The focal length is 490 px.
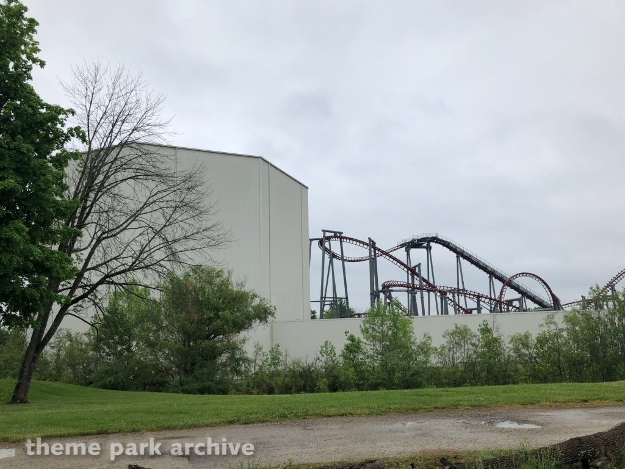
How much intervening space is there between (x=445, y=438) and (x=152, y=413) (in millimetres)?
7836

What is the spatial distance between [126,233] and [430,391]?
23.8 m

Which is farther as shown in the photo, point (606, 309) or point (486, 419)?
point (606, 309)

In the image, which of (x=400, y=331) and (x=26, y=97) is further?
(x=400, y=331)

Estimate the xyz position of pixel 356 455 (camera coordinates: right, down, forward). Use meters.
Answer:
(0.68, 3.39, 7.53)

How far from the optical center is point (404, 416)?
38.1 ft

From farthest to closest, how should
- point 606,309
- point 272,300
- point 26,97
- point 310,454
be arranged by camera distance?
1. point 272,300
2. point 606,309
3. point 26,97
4. point 310,454

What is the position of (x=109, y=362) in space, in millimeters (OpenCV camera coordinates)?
(-10860, 6843, 26266)

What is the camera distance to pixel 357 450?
790 cm

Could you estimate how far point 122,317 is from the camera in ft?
75.2

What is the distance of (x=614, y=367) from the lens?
75.6ft

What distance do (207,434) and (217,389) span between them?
14380mm

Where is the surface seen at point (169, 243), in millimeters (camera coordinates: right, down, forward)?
(-5131, 319, 17672)

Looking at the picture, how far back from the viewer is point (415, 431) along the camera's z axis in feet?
31.3

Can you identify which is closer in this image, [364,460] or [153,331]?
[364,460]

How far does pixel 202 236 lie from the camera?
20.8 metres

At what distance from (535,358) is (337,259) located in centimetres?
2709

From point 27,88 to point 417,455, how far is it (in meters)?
14.7

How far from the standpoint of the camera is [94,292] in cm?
2083

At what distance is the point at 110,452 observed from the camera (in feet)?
28.0

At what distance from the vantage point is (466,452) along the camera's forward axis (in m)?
7.46

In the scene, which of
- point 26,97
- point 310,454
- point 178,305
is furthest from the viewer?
point 178,305

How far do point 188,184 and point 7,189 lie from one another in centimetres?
809
